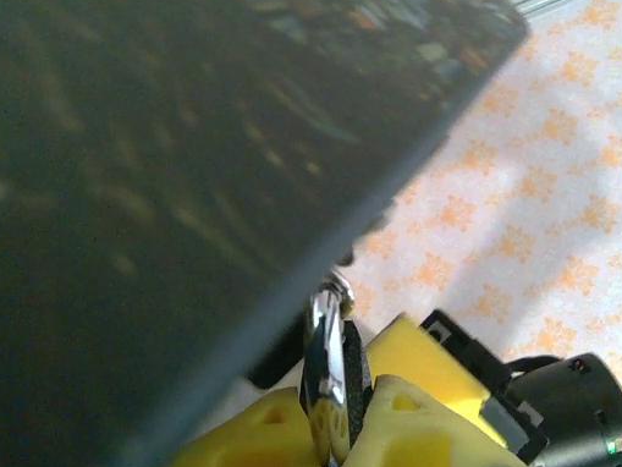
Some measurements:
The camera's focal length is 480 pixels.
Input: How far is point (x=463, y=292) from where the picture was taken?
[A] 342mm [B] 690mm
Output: B
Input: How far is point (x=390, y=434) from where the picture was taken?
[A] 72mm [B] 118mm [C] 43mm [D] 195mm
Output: A
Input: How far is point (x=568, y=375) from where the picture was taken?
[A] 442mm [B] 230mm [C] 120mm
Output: B
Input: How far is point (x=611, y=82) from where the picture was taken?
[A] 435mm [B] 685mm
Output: B
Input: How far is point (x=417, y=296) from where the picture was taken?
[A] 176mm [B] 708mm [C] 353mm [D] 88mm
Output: B
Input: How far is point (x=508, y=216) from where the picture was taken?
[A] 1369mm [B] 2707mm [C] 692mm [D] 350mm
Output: C
